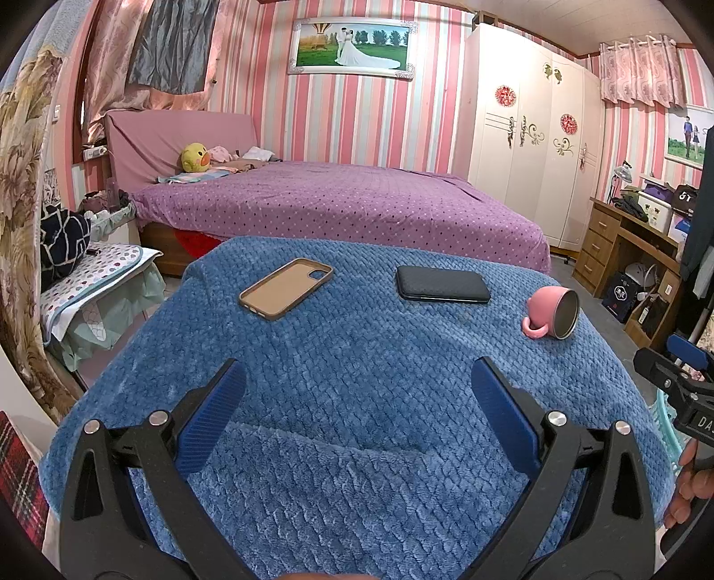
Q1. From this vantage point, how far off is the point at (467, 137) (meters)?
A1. about 2.165 meters

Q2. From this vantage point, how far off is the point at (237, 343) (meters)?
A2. about 0.288 meters

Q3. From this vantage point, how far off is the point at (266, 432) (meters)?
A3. about 0.190 meters

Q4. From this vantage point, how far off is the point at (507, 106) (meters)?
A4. about 1.787 meters

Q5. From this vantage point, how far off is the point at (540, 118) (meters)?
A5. about 1.769 meters

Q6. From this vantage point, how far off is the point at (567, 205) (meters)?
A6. about 2.102 meters

